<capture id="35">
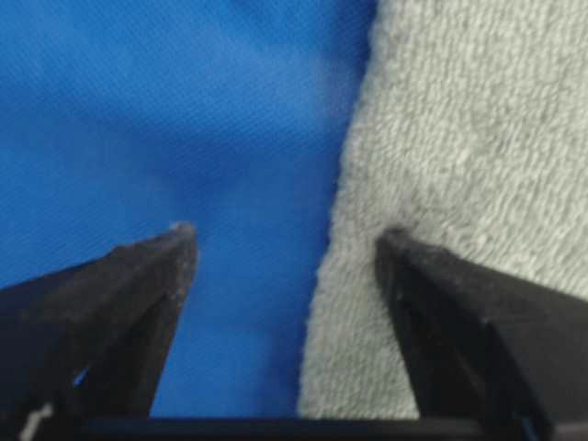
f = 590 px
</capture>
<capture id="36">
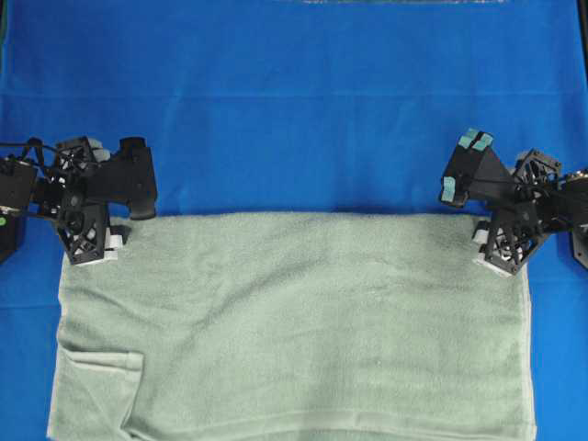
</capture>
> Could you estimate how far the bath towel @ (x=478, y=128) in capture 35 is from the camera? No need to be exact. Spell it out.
Fifteen centimetres.
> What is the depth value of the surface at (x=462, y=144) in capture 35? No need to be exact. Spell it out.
Fifteen centimetres.
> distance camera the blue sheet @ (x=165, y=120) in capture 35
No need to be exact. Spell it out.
Sixteen centimetres.
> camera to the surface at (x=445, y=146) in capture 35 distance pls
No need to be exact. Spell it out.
Fifteen centimetres.
